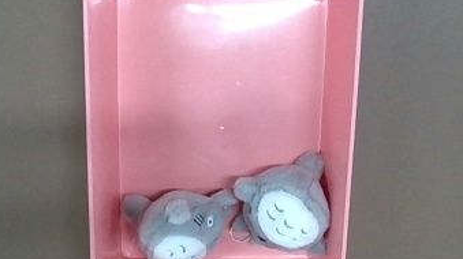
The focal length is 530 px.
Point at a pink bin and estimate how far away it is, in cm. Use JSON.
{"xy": [221, 64], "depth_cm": 56.0}
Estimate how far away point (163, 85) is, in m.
0.563
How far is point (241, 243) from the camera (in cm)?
60.1
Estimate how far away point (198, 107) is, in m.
0.569
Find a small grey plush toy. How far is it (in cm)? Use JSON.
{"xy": [286, 210], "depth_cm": 51.9}
